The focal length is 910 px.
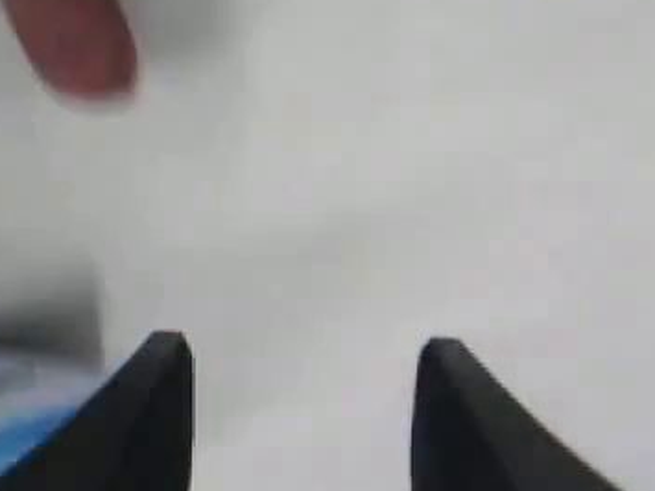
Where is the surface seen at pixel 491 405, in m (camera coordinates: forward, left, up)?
(0.100, -0.017, -0.017)

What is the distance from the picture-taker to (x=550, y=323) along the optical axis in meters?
0.29

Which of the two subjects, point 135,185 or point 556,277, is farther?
point 556,277

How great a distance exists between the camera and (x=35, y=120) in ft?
0.51

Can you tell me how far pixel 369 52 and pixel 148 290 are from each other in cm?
8.4

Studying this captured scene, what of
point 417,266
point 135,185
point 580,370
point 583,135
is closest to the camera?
point 135,185

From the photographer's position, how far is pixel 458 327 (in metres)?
0.28

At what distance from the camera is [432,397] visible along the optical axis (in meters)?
0.11

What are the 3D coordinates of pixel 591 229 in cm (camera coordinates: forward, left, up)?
(24.5, -6.9, 0.4)

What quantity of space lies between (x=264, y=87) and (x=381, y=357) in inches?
5.43

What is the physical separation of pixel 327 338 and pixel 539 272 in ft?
0.20

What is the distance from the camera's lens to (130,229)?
0.620 ft

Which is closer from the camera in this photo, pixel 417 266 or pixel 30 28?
pixel 30 28

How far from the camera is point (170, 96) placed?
0.16m

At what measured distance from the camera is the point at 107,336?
0.740 ft

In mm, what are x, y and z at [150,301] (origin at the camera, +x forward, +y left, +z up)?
(217, 42, -13)

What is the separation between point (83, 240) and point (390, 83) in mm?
71

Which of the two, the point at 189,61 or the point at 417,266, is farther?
the point at 417,266

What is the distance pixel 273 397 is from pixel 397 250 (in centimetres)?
8.2

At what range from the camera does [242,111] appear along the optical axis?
0.544 feet

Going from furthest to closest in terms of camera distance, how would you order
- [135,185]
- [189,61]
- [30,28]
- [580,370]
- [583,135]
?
[580,370], [583,135], [135,185], [189,61], [30,28]

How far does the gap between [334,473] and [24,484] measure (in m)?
0.30

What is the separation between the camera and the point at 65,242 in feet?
0.61
